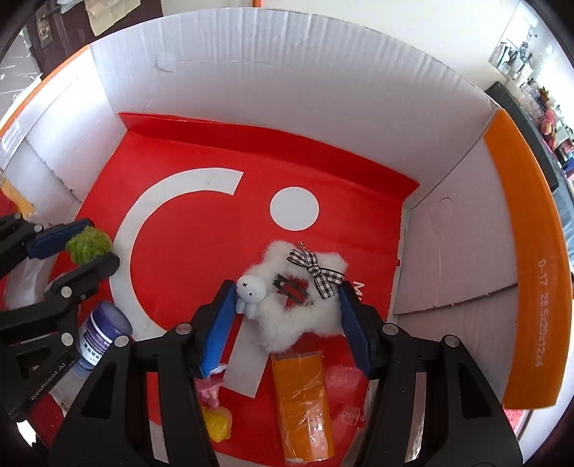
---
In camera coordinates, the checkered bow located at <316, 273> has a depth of 11.4 cm.
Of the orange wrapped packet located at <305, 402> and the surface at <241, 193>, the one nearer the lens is the orange wrapped packet located at <305, 402>.
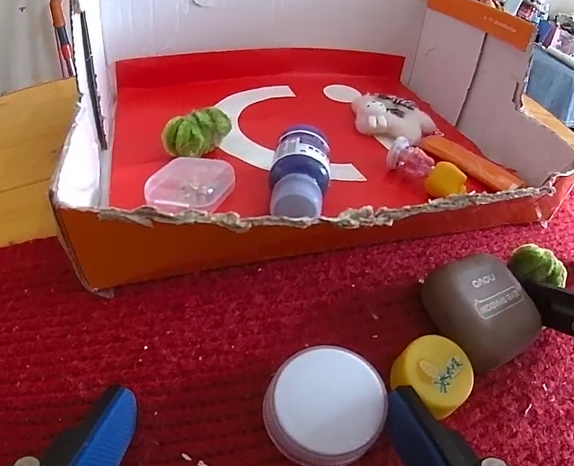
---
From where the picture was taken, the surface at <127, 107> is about 24.8 cm away.
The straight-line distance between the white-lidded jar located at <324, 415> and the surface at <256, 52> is 27.4 cm.
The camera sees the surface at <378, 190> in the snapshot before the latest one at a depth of 15.1 cm.
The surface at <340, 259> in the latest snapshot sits 16.2 cm from the camera.
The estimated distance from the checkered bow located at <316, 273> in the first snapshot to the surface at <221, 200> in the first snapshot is 7.9 cm.
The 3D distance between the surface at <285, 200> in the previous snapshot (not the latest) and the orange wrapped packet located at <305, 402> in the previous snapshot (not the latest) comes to 12.4 cm.
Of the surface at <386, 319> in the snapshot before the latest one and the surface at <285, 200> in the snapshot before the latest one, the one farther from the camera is the surface at <285, 200> in the snapshot before the latest one.
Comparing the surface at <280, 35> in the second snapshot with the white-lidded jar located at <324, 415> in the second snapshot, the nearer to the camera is the white-lidded jar located at <324, 415> in the second snapshot.
